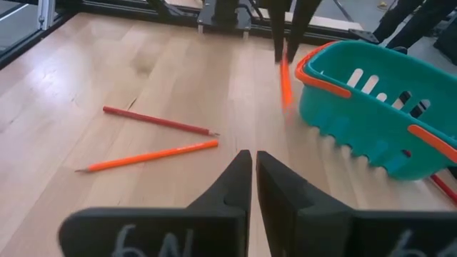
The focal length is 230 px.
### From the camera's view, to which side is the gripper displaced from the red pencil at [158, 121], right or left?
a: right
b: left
a

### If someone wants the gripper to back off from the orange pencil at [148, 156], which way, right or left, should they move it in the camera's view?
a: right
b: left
a

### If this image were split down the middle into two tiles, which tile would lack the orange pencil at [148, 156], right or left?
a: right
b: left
a

